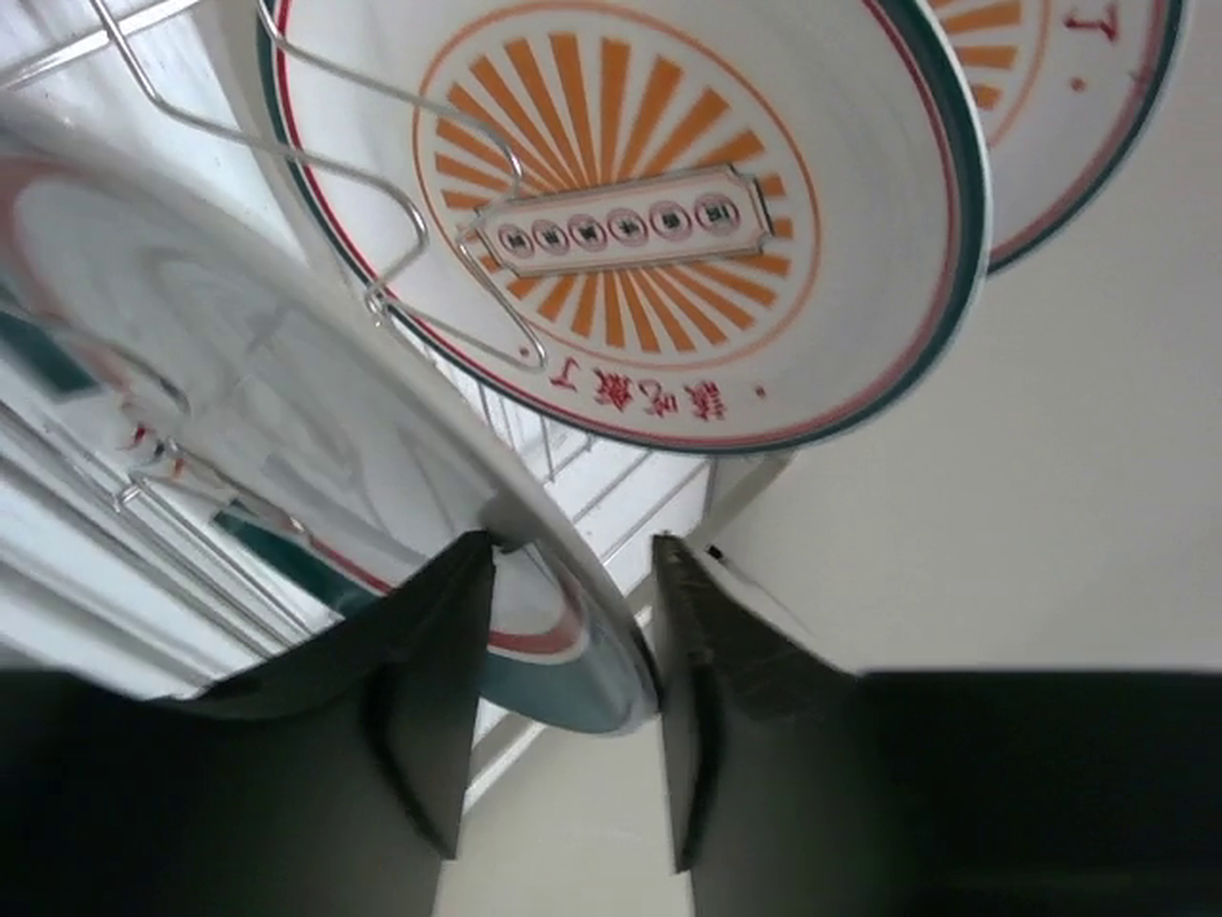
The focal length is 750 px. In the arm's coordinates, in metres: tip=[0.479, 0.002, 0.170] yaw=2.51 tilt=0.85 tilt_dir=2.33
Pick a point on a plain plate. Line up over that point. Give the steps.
Plain plate: pixel (249, 421)
Where the gripper would land: (569, 550)
Error right in the picture ≈ -0.026 m
Error up in the picture ≈ 0.008 m
Picture right, in the arm's axes = (cos(yaw), sin(yaw)) = (cos(2.51), sin(2.51)) = (-0.807, 0.590)
Picture up, in the arm's axes = (-sin(yaw), cos(yaw)) = (-0.590, -0.807)
Move = error right × picture right + error up × picture up = -0.026 × (-0.807, 0.590) + 0.008 × (-0.590, -0.807) = (0.016, -0.022) m
Target = tip + move = (0.479, 0.002) + (0.016, -0.022) = (0.495, -0.020) m
Length of the move = √(0.016² + (-0.022)²) = 0.027 m
Already lined up (within 0.02 m)? 0.027 ≥ 0.02, so no
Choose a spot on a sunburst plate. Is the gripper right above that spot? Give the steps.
Sunburst plate: pixel (631, 209)
Where the gripper would land: (569, 550)
Error right in the picture ≈ 0.081 m
Error up in the picture ≈ 0.004 m
Picture right, in the arm's axes = (cos(yaw), sin(yaw)) = (cos(2.51), sin(2.51)) = (-0.807, 0.590)
Picture up, in the arm's axes = (-sin(yaw), cos(yaw)) = (-0.590, -0.807)
Move = error right × picture right + error up × picture up = 0.081 × (-0.807, 0.590) + 0.004 × (-0.590, -0.807) = (-0.068, 0.045) m
Target = tip + move = (0.479, 0.002) + (-0.068, 0.045) = (0.411, 0.047) m
Length of the move = √((-0.068)² + 0.045²) = 0.082 m
Lined up (within 0.02 m)? 0.082 ≥ 0.02, so no
